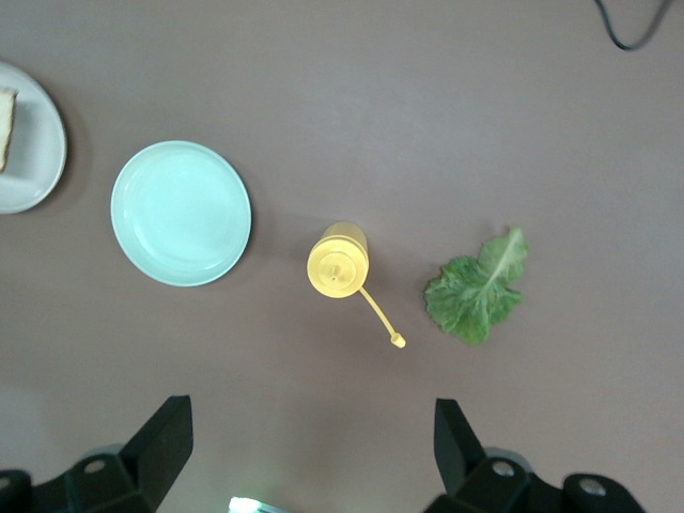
shift to point the jaws at the yellow squeeze bottle - right by 7 millimeters, up by 28 millimeters
TCP lateral offset to the green lettuce leaf - right by 184 millimeters
measured depth of the yellow squeeze bottle - 413 millimeters
